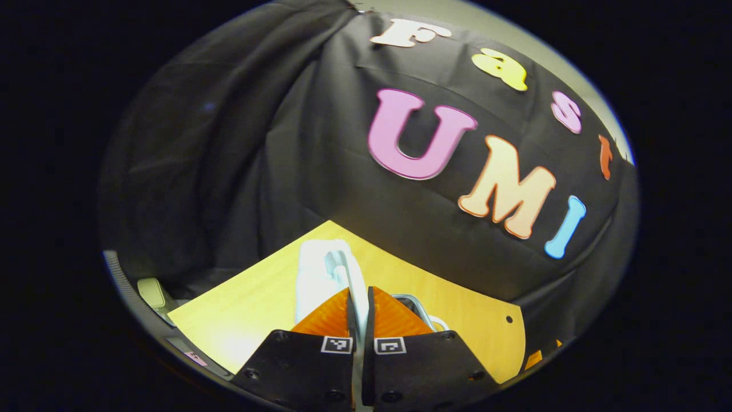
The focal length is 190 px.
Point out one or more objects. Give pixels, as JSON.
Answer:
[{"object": "grey-green box", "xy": [149, 288]}]

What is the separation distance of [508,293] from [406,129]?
0.888 meters

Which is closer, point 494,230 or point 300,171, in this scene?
point 494,230

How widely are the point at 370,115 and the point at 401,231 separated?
1.588ft

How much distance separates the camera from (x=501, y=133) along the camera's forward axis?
0.405 m

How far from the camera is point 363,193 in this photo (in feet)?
2.204

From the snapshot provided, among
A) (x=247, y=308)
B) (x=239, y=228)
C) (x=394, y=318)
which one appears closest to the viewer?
(x=394, y=318)

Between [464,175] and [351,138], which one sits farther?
[351,138]

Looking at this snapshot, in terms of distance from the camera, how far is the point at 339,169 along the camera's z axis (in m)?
0.674

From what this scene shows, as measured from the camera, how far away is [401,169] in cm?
57.7

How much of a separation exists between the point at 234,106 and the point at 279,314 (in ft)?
2.470

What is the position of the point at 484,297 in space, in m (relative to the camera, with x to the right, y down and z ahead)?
(0.525, 0.441, 0.596)

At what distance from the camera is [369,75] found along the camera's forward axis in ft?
1.616

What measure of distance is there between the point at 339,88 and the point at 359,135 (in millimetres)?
241

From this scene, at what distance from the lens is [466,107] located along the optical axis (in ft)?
1.372

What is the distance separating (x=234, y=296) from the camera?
12.05 inches

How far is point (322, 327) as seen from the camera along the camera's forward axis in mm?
79

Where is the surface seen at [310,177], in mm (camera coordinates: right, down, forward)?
(-235, -156, 744)
